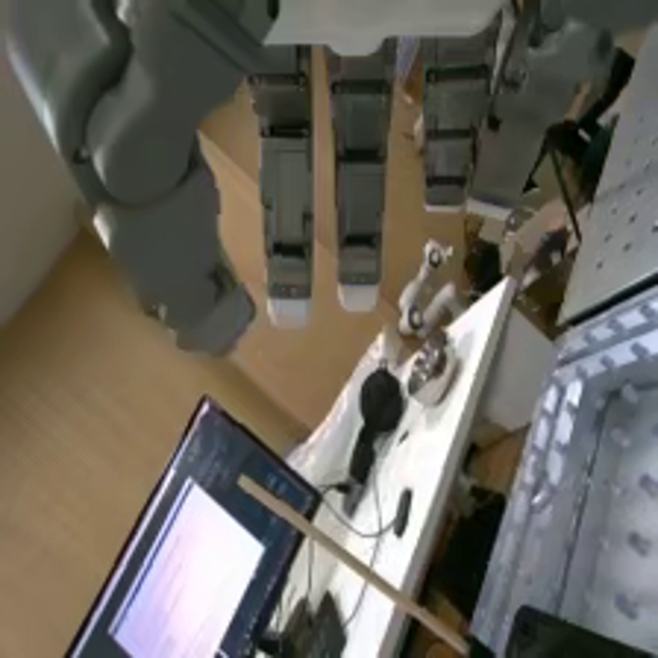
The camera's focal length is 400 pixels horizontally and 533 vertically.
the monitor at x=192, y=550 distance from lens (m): 0.86
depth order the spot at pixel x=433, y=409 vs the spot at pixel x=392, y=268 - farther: spot at pixel x=392, y=268
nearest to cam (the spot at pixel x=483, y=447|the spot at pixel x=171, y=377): spot at pixel x=483, y=447
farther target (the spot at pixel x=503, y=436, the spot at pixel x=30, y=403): spot at pixel x=30, y=403
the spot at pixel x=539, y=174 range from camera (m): 2.02
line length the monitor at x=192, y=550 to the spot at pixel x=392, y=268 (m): 2.39
